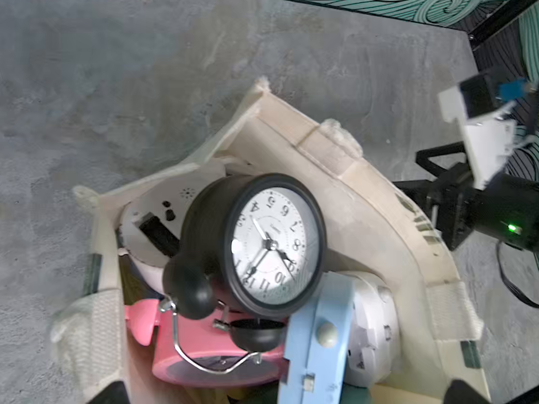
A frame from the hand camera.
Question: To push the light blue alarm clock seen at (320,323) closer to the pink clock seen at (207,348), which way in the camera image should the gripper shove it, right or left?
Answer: left

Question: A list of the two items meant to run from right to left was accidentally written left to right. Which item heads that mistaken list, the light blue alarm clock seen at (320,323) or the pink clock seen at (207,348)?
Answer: the pink clock

